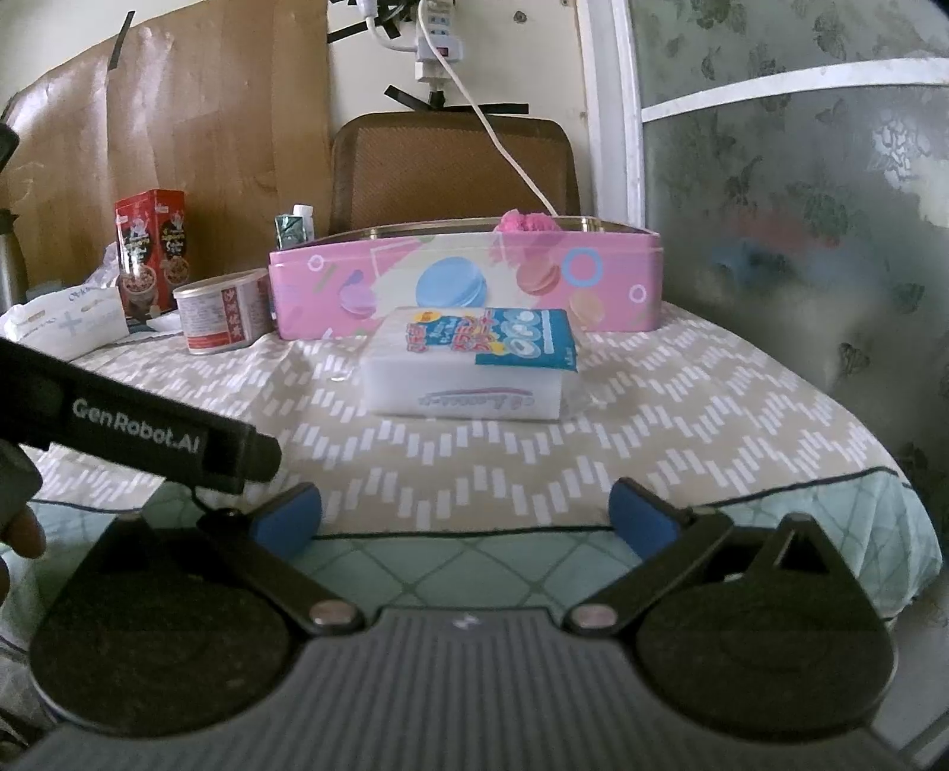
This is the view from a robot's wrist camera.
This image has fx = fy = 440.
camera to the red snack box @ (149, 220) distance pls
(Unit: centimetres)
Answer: The distance from the camera to the red snack box @ (149, 220) is 43.9cm.
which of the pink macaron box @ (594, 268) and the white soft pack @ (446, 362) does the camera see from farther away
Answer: Checking the pink macaron box @ (594, 268) against the white soft pack @ (446, 362), the farther from the camera turns out to be the pink macaron box.
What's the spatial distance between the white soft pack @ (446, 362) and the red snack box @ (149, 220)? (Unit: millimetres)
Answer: Measured in 3D, the distance from the white soft pack @ (446, 362) to the red snack box @ (149, 220) is 526mm.
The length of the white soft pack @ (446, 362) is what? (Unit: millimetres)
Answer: From one end to the other, the white soft pack @ (446, 362) is roughly 90mm.
